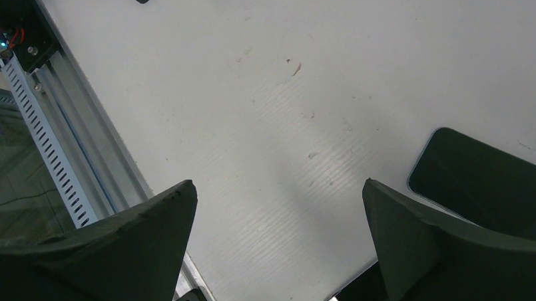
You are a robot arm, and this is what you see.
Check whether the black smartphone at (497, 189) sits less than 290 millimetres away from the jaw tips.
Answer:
Yes.
